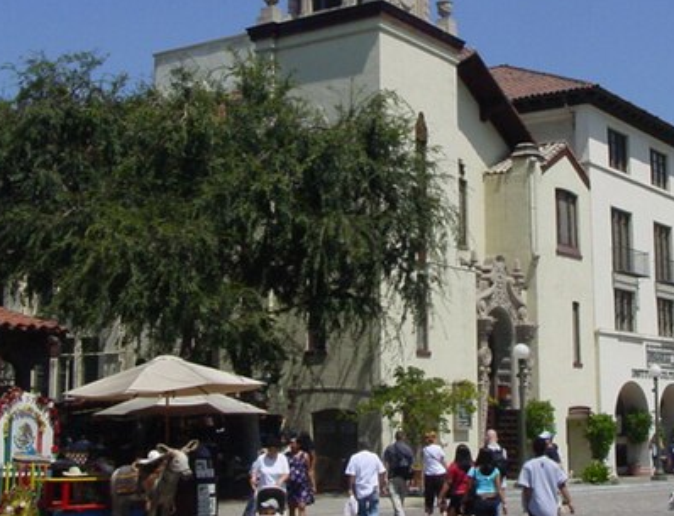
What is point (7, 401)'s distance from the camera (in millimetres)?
18619

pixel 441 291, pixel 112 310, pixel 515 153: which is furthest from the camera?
pixel 515 153

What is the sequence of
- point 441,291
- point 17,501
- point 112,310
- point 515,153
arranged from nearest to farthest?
point 17,501 < point 112,310 < point 441,291 < point 515,153

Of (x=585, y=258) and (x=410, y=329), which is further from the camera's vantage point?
(x=585, y=258)

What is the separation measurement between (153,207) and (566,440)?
20.4 meters

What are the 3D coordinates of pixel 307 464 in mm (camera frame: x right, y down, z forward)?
(-498, 3493, 21308)

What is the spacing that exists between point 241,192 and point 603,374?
822 inches

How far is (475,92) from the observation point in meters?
41.7

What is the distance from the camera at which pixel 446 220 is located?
3044 cm

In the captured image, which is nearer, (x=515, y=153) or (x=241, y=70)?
(x=241, y=70)

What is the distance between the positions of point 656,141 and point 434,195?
23.6 metres

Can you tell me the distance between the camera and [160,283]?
2642cm

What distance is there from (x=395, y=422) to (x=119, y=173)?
970 cm

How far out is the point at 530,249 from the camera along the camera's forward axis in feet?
134

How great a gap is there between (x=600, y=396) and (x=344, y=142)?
19.2 meters

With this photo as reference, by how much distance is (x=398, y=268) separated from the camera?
29940 millimetres

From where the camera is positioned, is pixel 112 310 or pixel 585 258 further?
pixel 585 258

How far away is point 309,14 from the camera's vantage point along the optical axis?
3722 centimetres

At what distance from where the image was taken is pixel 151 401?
80.1 ft

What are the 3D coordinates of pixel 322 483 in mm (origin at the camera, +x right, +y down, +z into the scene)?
(-388, 6157, 34459)

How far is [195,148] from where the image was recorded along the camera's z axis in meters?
28.6

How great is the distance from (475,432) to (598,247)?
11.0m

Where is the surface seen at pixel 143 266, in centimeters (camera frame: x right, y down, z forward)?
(-408, 17, 2643)
